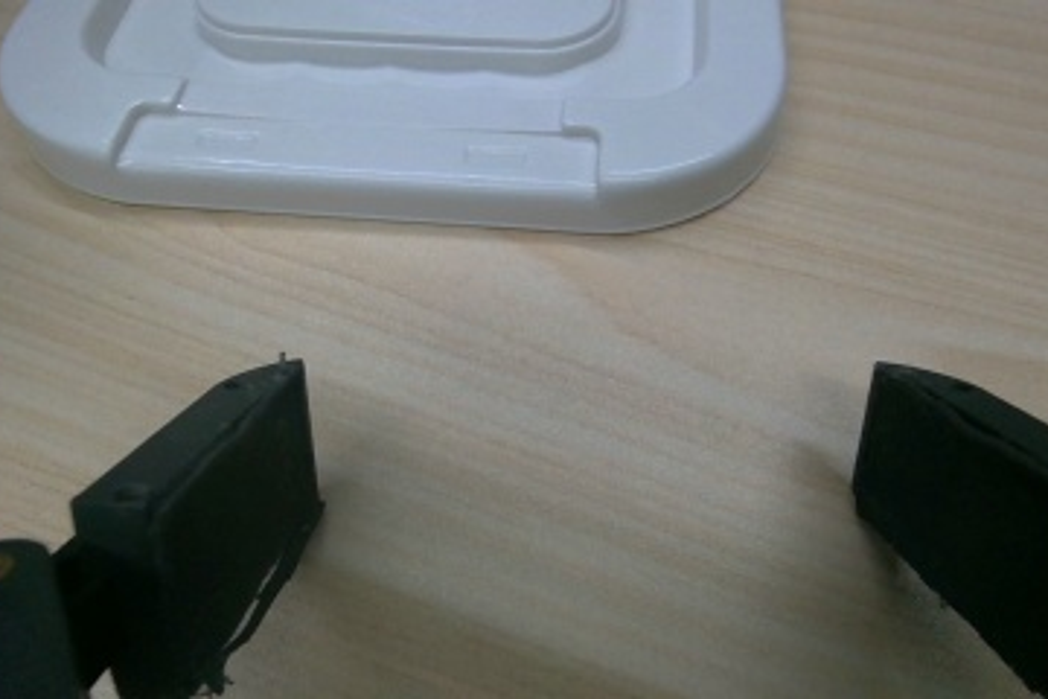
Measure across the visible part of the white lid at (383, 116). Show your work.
Real size ≈ 14.9 cm
Opposite edges: (16, 116), (775, 116)
Size in the image = 775 − 16 = 759 px
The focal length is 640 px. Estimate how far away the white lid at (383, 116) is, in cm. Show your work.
Depth = focal length × real size ÷ size in the image = 640 × 14.9 ÷ 759 = 12.6 cm
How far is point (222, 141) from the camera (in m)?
0.123
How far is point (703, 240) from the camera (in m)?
0.124
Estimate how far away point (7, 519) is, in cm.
10.0
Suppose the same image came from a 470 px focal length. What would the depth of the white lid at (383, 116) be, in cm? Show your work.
Depth = focal length × real size ÷ size in the image = 470 × 14.9 ÷ 759 = 9.2 cm
